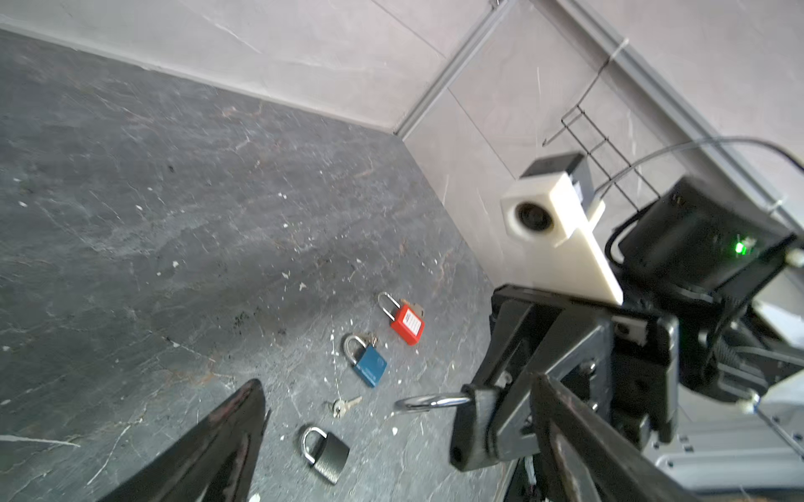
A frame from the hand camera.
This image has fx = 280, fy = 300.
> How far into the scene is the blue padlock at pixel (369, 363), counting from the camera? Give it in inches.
13.9 inches.
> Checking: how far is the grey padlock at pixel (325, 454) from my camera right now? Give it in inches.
10.7 inches.
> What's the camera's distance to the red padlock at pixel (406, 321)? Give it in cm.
42.6 centimeters.
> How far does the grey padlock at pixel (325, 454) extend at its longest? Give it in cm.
5.3 centimeters.
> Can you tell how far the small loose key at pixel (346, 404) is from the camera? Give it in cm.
32.1 centimeters.
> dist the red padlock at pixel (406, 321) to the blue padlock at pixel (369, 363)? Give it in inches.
3.6 inches.
